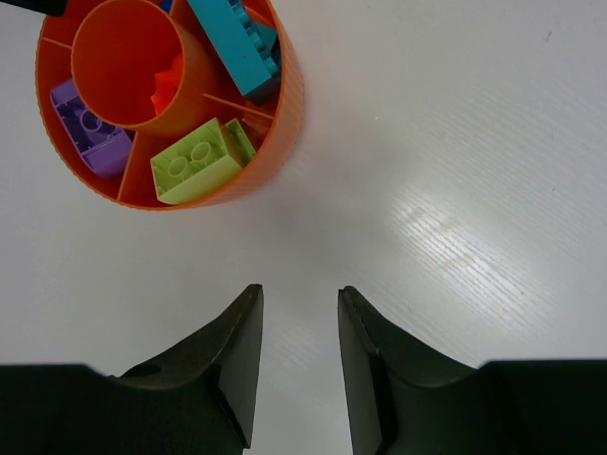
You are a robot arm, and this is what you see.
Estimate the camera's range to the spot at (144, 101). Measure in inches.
Roughly 9.6 in.

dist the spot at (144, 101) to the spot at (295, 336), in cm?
Roughly 20.0 cm.

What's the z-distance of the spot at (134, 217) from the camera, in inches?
Roughly 13.1 in.

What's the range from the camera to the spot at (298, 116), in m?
Roughly 0.265 m.

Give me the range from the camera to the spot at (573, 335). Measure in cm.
Roughly 28.1 cm.

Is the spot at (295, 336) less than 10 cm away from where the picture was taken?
No.

